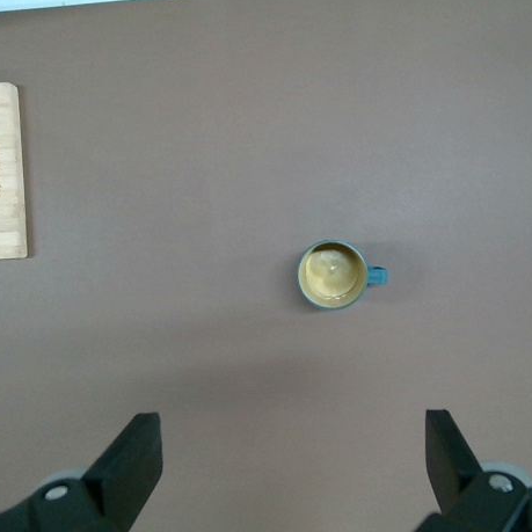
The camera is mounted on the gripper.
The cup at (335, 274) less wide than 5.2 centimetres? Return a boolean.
False

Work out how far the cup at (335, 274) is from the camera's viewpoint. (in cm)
61.0 centimetres

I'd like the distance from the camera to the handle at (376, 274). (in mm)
581 millimetres

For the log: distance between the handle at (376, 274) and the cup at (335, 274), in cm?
5.9 centimetres

